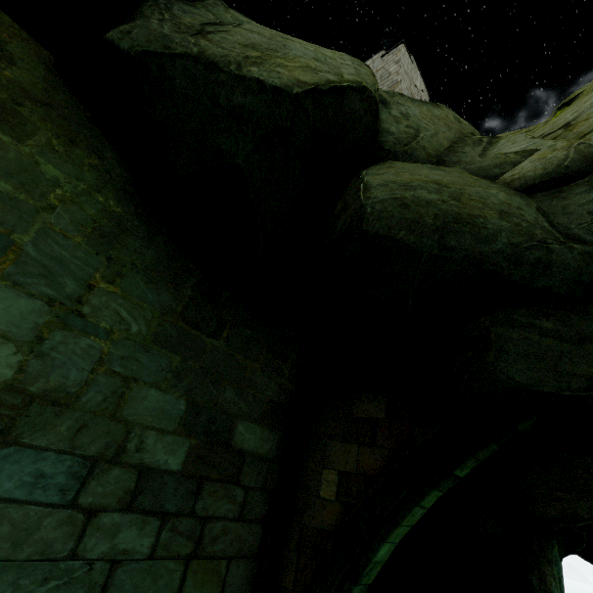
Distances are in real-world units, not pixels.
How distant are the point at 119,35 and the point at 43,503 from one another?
4817mm

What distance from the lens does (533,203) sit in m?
3.81

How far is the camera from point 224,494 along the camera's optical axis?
14.7 feet

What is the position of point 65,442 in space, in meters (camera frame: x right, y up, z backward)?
(-2.36, -1.49, -3.25)

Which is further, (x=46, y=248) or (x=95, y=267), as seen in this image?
(x=95, y=267)

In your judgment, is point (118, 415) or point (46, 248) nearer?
point (46, 248)

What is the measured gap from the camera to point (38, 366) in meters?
3.21

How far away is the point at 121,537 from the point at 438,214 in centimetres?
496

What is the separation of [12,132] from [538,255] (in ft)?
19.3

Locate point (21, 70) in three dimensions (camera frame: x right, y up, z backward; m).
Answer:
(-3.09, 2.54, -3.57)

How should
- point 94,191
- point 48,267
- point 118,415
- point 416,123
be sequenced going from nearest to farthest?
point 48,267 → point 118,415 → point 94,191 → point 416,123

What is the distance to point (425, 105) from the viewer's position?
5.26m

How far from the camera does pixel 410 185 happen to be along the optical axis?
3.58 m

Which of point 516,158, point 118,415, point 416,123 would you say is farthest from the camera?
point 416,123

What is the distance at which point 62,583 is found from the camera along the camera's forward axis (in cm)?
304

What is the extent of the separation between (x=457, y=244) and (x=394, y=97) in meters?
3.08

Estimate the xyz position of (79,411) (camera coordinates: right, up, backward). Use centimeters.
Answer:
(-231, -122, -339)

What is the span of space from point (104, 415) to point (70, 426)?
311 mm

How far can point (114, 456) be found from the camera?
356cm

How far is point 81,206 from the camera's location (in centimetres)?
378

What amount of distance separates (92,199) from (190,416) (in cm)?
305

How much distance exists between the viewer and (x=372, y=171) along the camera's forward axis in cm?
398

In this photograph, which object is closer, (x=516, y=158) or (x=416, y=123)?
(x=516, y=158)
